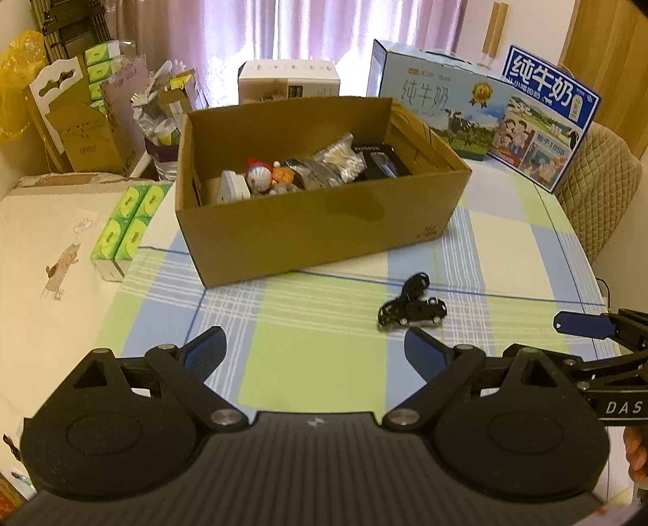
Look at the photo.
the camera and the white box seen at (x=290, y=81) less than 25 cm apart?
no
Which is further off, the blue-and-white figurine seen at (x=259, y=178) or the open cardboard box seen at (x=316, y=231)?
the blue-and-white figurine
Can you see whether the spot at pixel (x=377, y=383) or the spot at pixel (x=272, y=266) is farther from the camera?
the spot at pixel (x=272, y=266)
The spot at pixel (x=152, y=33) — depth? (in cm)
105.2 cm
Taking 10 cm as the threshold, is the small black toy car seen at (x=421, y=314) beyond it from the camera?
yes
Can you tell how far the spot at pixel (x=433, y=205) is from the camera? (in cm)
35.4 cm
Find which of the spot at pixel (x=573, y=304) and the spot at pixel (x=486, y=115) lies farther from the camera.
the spot at pixel (x=486, y=115)
